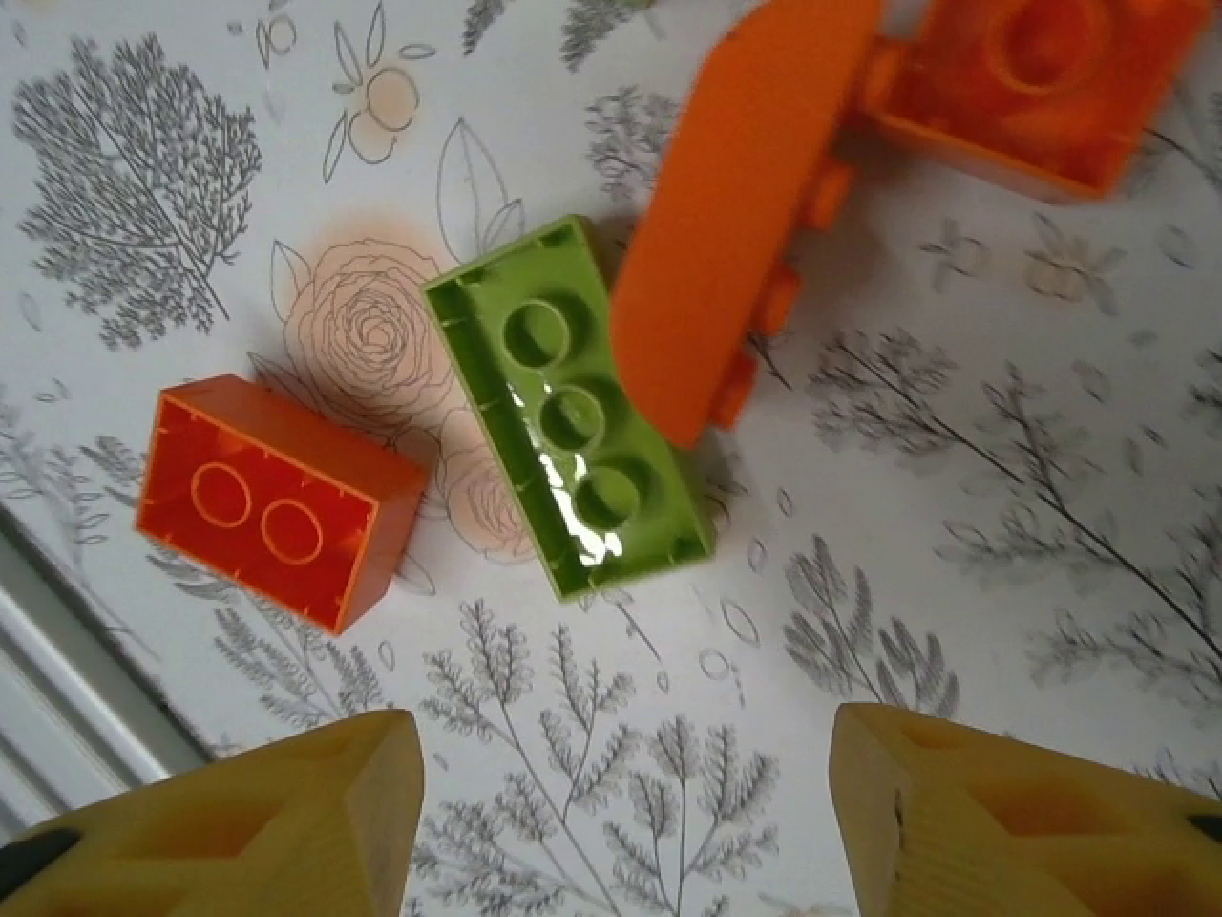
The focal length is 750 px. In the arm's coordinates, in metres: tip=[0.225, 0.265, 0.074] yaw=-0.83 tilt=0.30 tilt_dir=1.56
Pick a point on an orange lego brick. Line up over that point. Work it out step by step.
Orange lego brick: at (264, 491)
Going straight down, the gripper lands at: (686, 568)
Gap right in the image: about -0.079 m
Gap up in the image: about 0.018 m
Image right, in the arm's axes = (cos(yaw), sin(yaw)) = (cos(-0.83), sin(-0.83)) = (0.675, -0.738)
Image up, in the arm's axes = (-sin(yaw), cos(yaw)) = (0.738, 0.675)
Move = gap right * image right + gap up * image up = -0.079 * (0.675, -0.738) + 0.018 * (0.738, 0.675) = (-0.040, 0.070) m
Target = tip + move = (0.225, 0.265) + (-0.040, 0.070) = (0.185, 0.335) m
Length of the move = sqrt((-0.040)^2 + 0.070^2) = 0.081 m
Lined up already (within 0.02 m)? 0.081 >= 0.02, so no
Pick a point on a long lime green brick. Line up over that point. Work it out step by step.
Long lime green brick: at (608, 497)
Going straight down, the gripper lands at: (686, 568)
Gap right in the image: about -0.014 m
Gap up in the image: about 0.018 m
Image right, in the arm's axes = (cos(yaw), sin(yaw)) = (cos(-0.83), sin(-0.83)) = (0.675, -0.738)
Image up, in the arm's axes = (-sin(yaw), cos(yaw)) = (0.738, 0.675)
Move = gap right * image right + gap up * image up = -0.014 * (0.675, -0.738) + 0.018 * (0.738, 0.675) = (0.004, 0.022) m
Target = tip + move = (0.225, 0.265) + (0.004, 0.022) = (0.229, 0.287) m
Length of the move = sqrt(0.004^2 + 0.022^2) = 0.022 m
Lined up already (within 0.02 m)? 0.022 >= 0.02, so no
